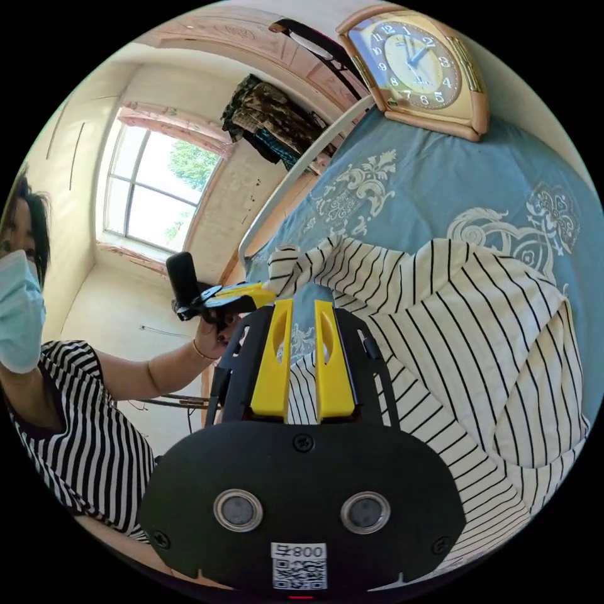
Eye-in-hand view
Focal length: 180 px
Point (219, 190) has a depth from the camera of two hundred forty-six centimetres.
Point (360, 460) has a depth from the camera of four centimetres.
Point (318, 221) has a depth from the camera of fifty-five centimetres.
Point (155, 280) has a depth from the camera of three hundred fifty centimetres.
